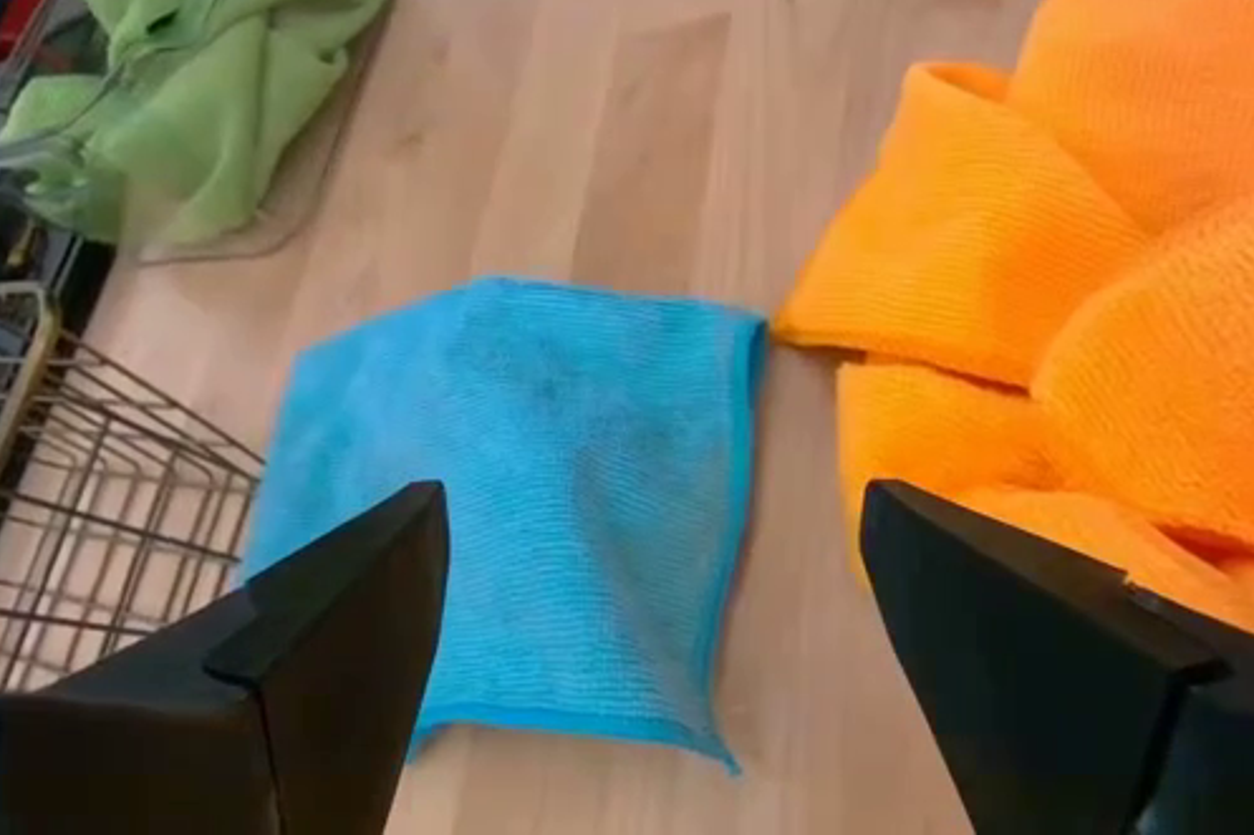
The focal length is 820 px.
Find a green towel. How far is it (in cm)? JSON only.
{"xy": [233, 6], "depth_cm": 37.3}
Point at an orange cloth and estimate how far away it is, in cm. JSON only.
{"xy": [1159, 334], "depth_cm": 15.6}
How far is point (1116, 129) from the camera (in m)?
0.196
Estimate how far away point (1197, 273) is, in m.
0.153
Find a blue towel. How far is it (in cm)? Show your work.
Pixel: (548, 394)
Edge pixels: (485, 723), (524, 283)
Apparent size = sqrt((524 - 485)^2 + (723 - 283)^2) = 442 px
True size ≈ 13.1 cm
Distance = focal length * true size / apparent size = 820 * 13.1 / 442 = 24.3 cm
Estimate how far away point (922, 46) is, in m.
0.271
